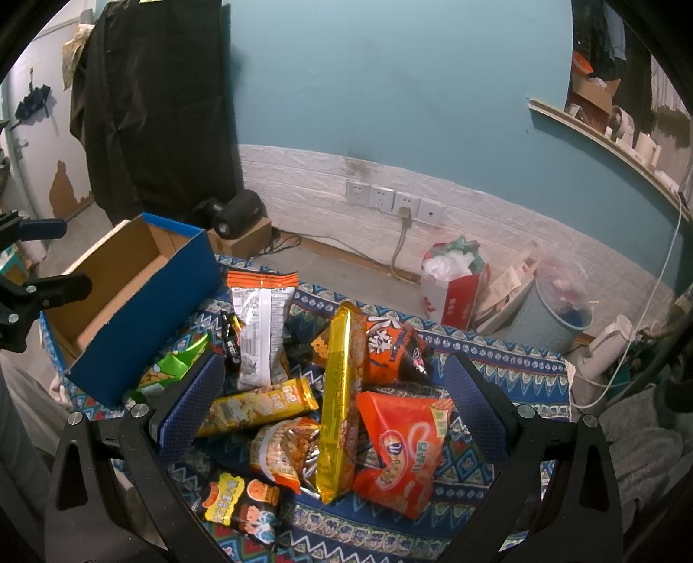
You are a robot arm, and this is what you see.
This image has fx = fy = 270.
quick q: the spot at pixel (298, 156) under 40 centimeters from the cam?
a: Yes
b: No
b
What's the range from the camera to the patterned cloth @ (498, 360)?
a: 15.7 centimeters
b: 32.9 centimeters
b
So how far away from us is the spot at pixel (175, 279) in this picture?
a: 63.7 centimeters
b: 33.8 centimeters
b
How far into the scene is the spot at pixel (294, 278), counting from the camera?
a: 69.7 centimeters
b: 32.6 centimeters
b
Find out if the spot at pixel (290, 491) is farther than 10 centimeters from the camera
a: No
b: Yes
b
Which one is more in the foreground, the spot at pixel (284, 312) or the spot at pixel (391, 248)?
a: the spot at pixel (391, 248)
b: the spot at pixel (284, 312)
b
